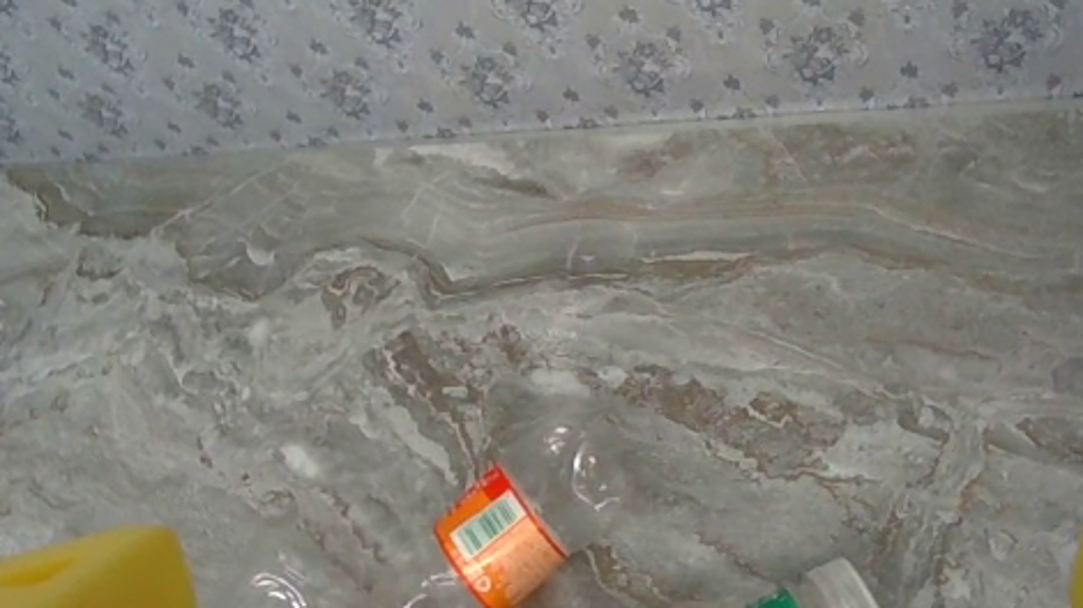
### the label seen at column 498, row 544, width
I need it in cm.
Probably around 5.0 cm.

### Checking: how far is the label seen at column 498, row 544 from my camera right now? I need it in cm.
About 39.5 cm.

